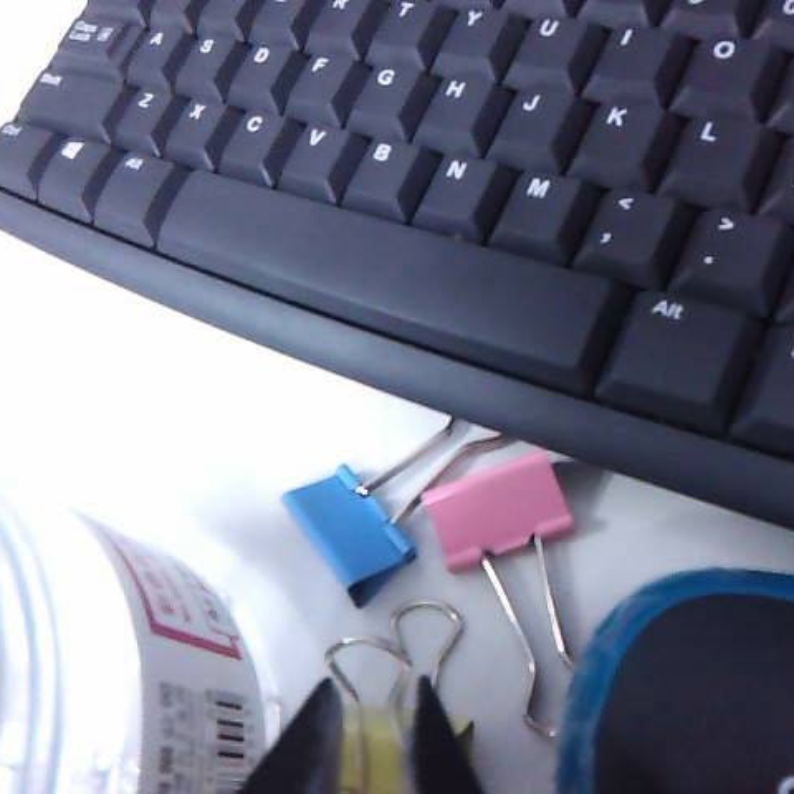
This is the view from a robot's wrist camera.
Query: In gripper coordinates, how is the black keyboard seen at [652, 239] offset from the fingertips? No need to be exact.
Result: 0.05 m right / 0.03 m up / 0.07 m forward.
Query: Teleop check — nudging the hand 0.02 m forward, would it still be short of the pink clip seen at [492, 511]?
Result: Yes.
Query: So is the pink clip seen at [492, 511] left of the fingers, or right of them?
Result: Right.
